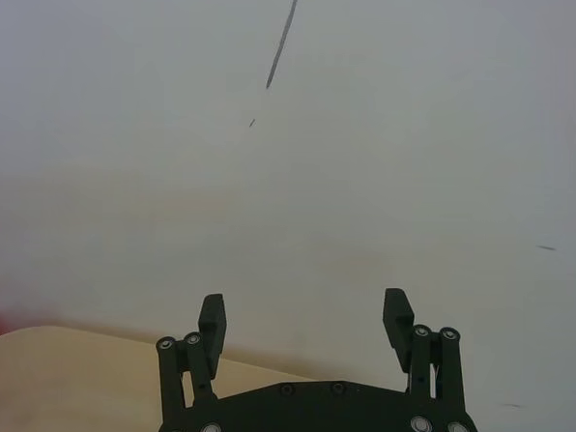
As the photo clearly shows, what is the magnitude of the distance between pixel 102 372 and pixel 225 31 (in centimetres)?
29.9

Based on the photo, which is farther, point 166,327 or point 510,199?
point 166,327

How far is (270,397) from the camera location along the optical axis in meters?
0.11

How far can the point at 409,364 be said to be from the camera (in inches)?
5.70

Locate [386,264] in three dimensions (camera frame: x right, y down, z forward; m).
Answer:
(0.070, 0.035, 0.271)

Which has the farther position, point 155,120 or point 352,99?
point 155,120

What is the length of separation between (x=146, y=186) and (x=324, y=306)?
0.16 meters

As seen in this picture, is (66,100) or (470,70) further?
(66,100)

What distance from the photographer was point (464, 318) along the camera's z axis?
28.3 centimetres

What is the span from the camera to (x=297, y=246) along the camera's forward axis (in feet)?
0.91

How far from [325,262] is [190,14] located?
17.9 cm

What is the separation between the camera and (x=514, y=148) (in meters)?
0.21

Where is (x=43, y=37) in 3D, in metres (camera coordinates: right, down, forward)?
(-0.142, -0.104, 0.220)

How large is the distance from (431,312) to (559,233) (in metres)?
0.10

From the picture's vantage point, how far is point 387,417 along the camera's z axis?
0.316 feet

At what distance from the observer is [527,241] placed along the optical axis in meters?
0.24

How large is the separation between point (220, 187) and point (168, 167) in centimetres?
3.7

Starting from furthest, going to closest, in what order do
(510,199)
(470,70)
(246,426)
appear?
(510,199), (470,70), (246,426)

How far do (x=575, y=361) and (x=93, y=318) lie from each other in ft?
1.31

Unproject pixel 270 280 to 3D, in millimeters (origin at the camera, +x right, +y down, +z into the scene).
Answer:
(-14, 51, 296)

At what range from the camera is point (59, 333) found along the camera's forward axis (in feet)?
1.03

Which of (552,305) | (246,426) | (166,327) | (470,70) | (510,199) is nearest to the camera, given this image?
(246,426)

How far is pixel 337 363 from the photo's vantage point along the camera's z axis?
0.33 meters
